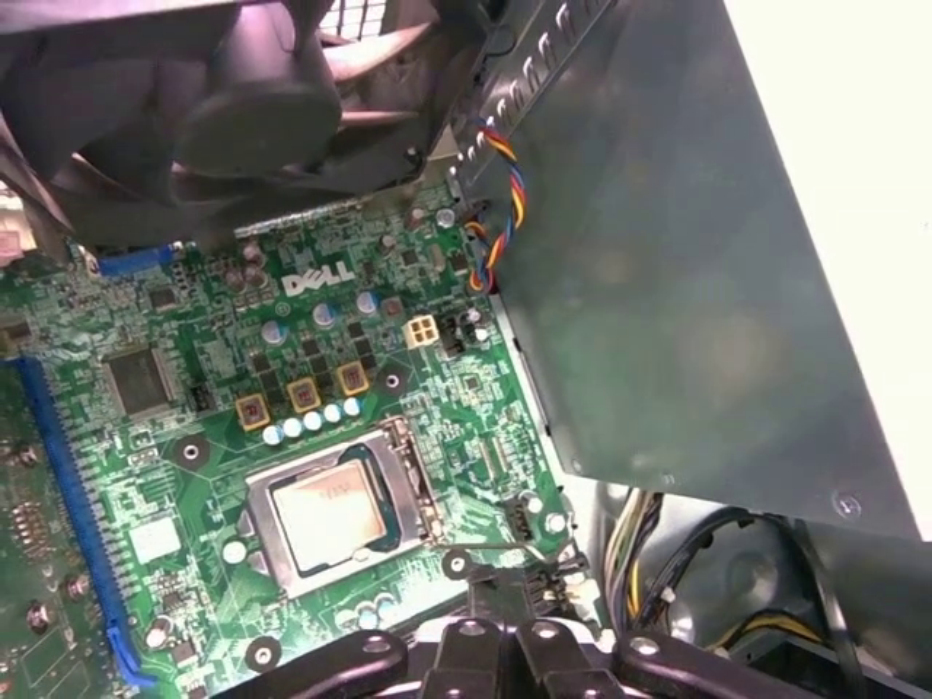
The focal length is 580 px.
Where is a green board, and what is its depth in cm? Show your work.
Pixel: (169, 513)
Edge pixels: (88, 491), (508, 337)
Size in pixels = √((508 − 88)² + (491 − 337)²) = 447 px
Real size ≈ 16.1 cm
Depth = focal length × real size / size in pixels = 580 × 16.1 / 447 = 20.9 cm
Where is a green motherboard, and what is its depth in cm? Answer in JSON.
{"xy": [296, 415], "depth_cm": 21.1}
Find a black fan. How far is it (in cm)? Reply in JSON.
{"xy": [201, 123], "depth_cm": 11.0}
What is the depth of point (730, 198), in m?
0.12
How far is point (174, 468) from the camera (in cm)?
19.9
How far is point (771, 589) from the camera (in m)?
0.27
